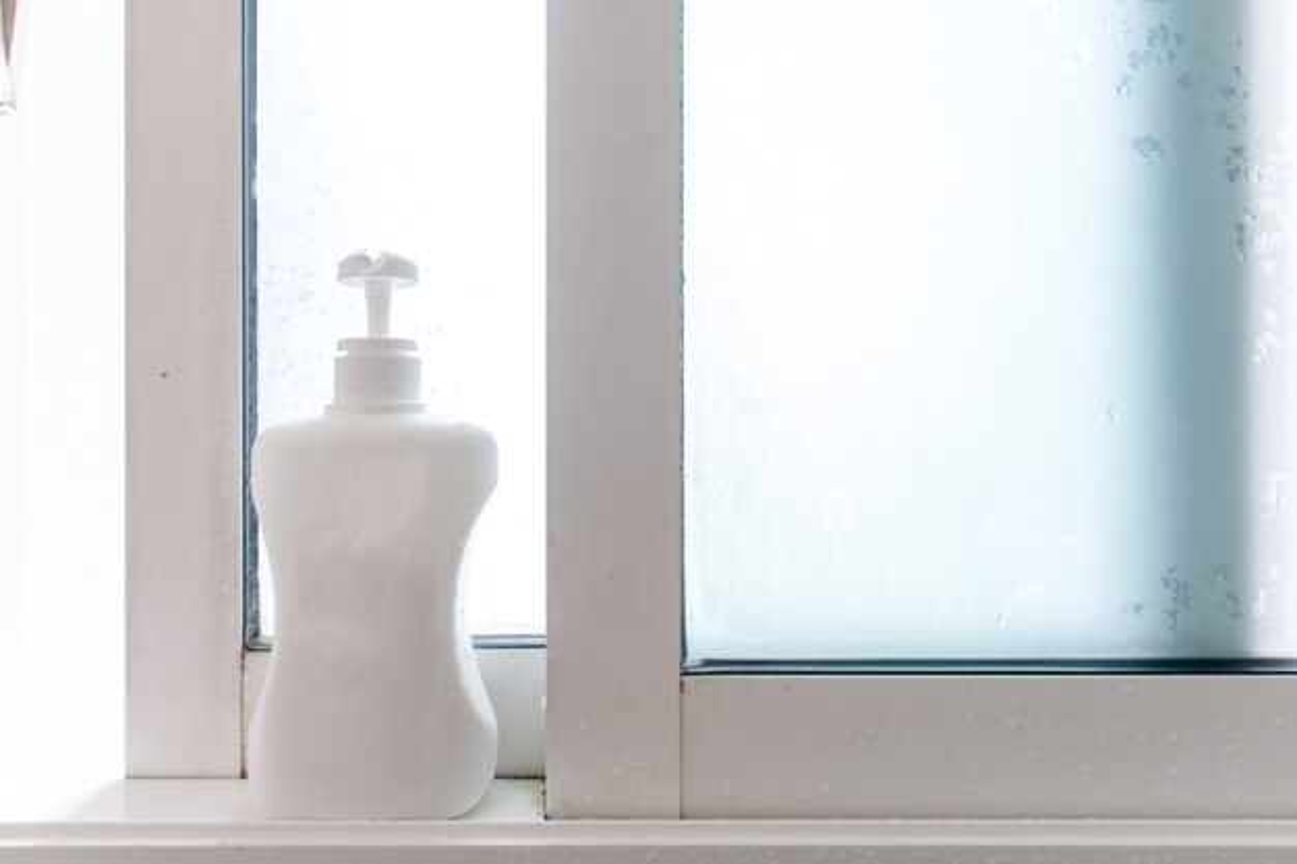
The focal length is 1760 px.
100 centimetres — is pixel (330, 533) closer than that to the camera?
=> Yes.
